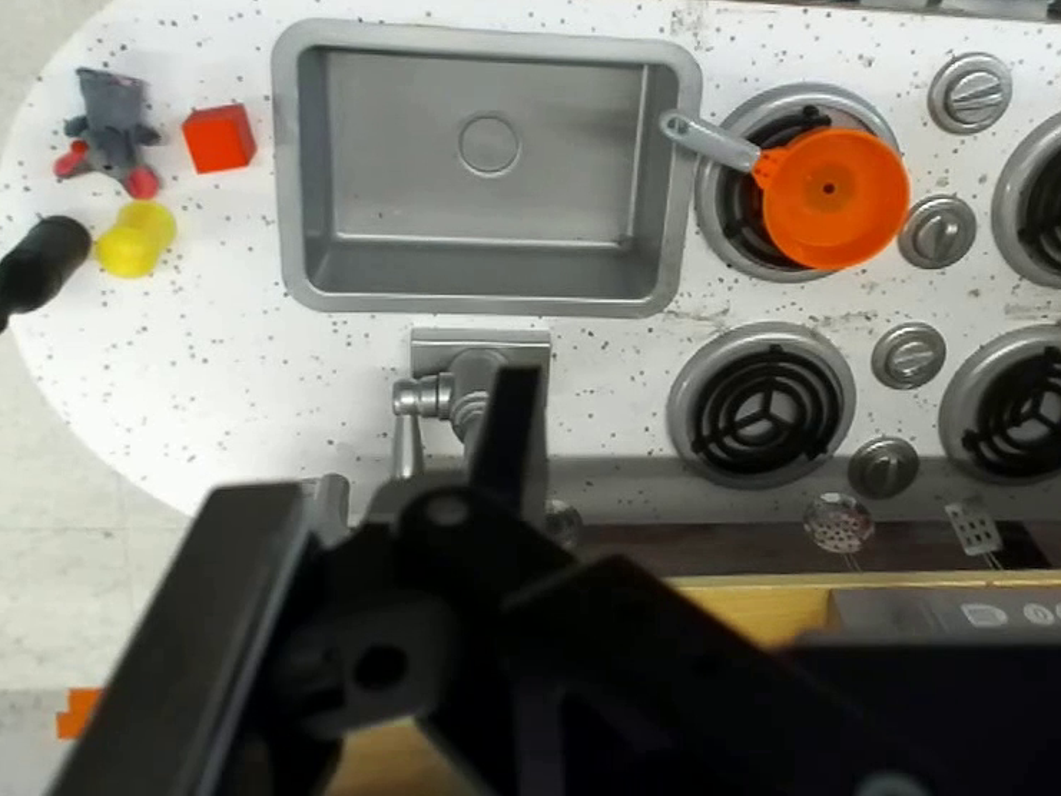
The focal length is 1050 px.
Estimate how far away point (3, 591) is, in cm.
138.6
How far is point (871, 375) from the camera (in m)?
0.738
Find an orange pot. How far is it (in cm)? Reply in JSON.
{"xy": [834, 196], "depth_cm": 64.3}
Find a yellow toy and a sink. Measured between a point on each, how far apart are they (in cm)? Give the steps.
Yellow toy: at (136, 239), depth ≈ 60.7 cm
Sink: at (486, 302), depth ≈ 67.8 cm
Offset across the image ≈ 19.4 cm
Depth offset = 67.8 − 60.7 = 7.1 cm
Total distance = √(offset across the image² + depth offset²) = √(19.4² + 7.1²) = 20.7 cm
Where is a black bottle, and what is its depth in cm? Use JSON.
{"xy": [33, 272], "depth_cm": 58.0}
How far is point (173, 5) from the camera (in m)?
0.575
